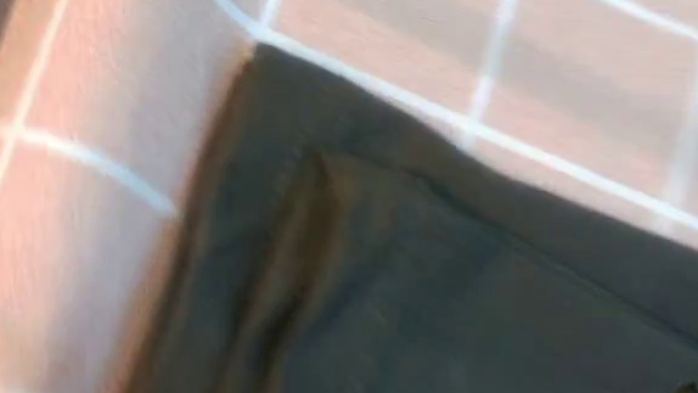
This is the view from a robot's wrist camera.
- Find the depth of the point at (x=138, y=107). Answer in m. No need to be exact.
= 0.20
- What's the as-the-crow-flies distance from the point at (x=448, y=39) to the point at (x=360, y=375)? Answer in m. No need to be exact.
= 0.07
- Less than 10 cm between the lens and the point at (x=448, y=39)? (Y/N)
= N
